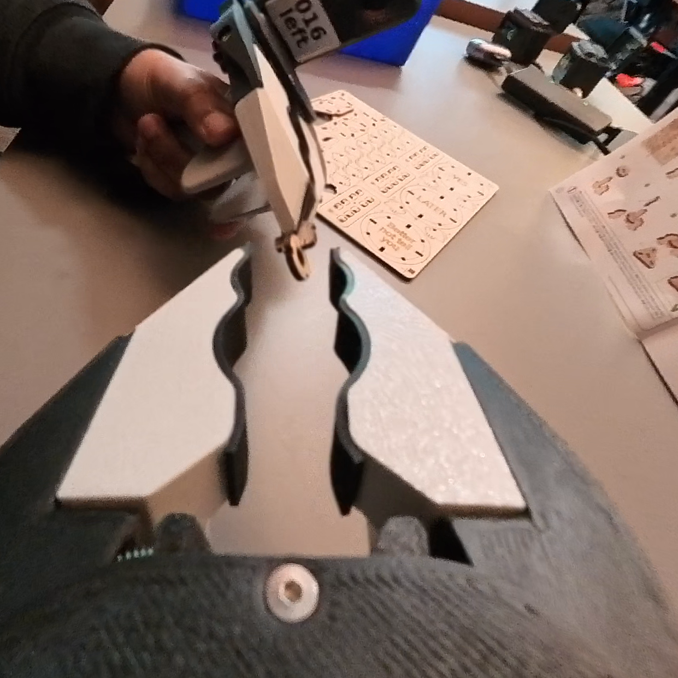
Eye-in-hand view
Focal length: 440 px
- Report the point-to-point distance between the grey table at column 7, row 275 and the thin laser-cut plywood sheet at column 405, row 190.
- About 28 cm.
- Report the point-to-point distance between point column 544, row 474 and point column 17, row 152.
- About 32 cm.
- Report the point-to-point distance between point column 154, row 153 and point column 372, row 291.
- About 18 cm.
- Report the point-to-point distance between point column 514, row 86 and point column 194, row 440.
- About 63 cm.
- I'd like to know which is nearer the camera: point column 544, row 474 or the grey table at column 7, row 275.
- Point column 544, row 474 is nearer the lens.
